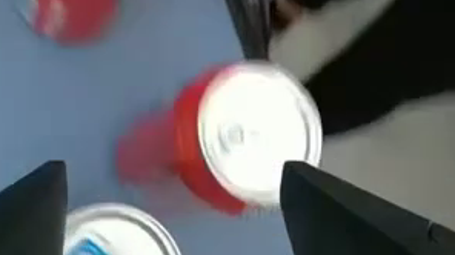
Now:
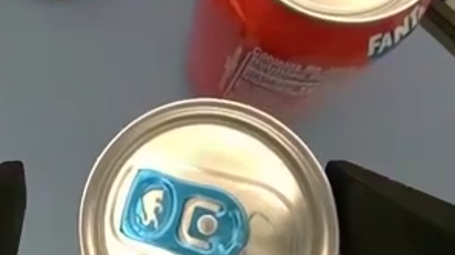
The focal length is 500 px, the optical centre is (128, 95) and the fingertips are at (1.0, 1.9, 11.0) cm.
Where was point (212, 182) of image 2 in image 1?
out of view
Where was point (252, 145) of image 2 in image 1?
[153, 250]
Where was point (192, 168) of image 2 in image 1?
[115, 248]
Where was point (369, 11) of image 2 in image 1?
[250, 193]
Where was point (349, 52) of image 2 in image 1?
[228, 208]
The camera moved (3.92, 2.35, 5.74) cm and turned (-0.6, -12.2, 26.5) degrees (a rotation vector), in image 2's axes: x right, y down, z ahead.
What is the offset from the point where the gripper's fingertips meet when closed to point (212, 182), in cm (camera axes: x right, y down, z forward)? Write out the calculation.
Match in image 1: out of view, so can't triangulate
Depth by eye ~ 10.4 cm
Right of the camera = (x - centre x) * depth / focal length = (212 - 128) * 10.4 / 500 = 1.7 cm
Down from the camera = (y - centre y) * depth / focal length = (182 - 95) * 10.4 / 500 = 1.8 cm
From the fingertips = (right, down, depth) - fingertips = (1.7, 1.8, 10.4) - (1.0, 1.9, 11.0) = (0.7, -0.1, -0.6) cm
Between the fingers? yes
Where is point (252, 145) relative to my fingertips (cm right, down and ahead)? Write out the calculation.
Match in image 1: (153, 250)
Lens distortion: small
Without the rotation = (153, 250) rotated by (0.6, 12.2, -26.5) degrees = (328, 198)
Parallax in x = 328 - 252 = 76 px
Pixels from centre = 328 - 128 = 200 px
Depth = (focal length * move right - pixels from centre * move ahead) / parallax = (500 * 3.92 - 200 * 5.74) / 76 = (1960 - 1148) / 76 = 812 / 76 = 10.7 cm
Right of the camera = (x - centre x) * depth / focal length = (252 - 128) * 10.7 / 500 = 2.7 cm
Down from the camera = (y - centre y) * depth / focal length = (145 - 95) * 10.7 / 500 = 1.1 cm
From the fingertips = (right, down, depth) - fingertips = (2.7, 1.1, 10.7) - (1.0, 1.9, 11.0) = (1.7, -0.8, -0.3) cm
Between the fingers? yes
